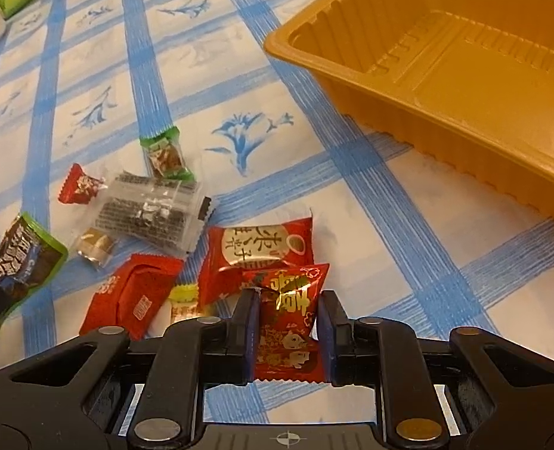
Seen from the camera, of point column 115, row 96 and point column 228, row 396 the further one is point column 115, row 96.
The depth of point column 339, row 416 is 20.0 cm.
A string stretched from point column 339, row 416 to point column 228, row 396 would measure 5.7 cm.
The camera depth at point column 552, row 54 is 29.2 cm.
The Euclidean distance from point column 135, row 357 to point column 552, row 54 measures 36.3 cm.
Point column 483, row 282 and point column 115, row 96 are 33.8 cm apart.
